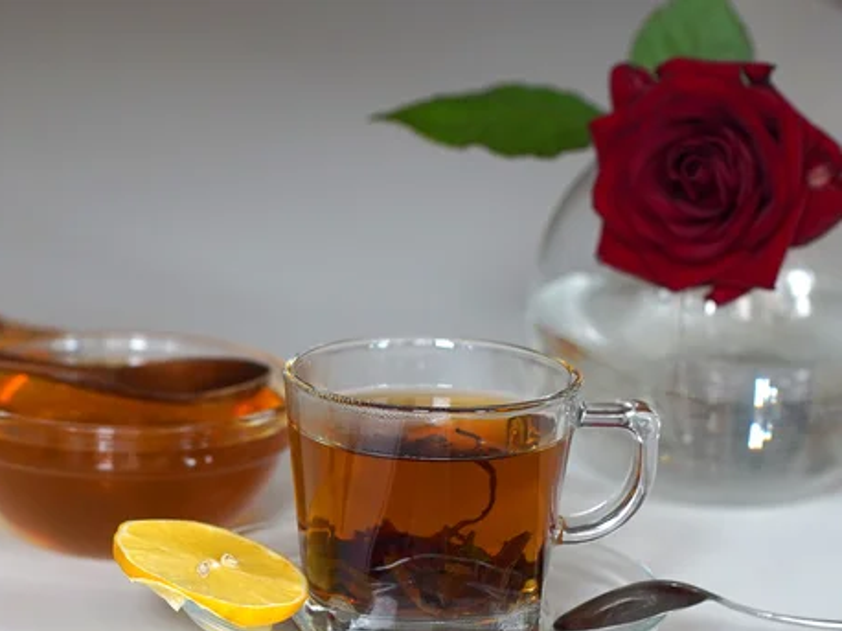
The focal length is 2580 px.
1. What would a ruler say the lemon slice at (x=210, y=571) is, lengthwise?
My estimate is 5.9 centimeters.
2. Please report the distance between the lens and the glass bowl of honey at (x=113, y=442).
About 82.9 centimeters.
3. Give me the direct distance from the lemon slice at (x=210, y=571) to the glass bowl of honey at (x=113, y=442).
Around 8.5 centimeters.
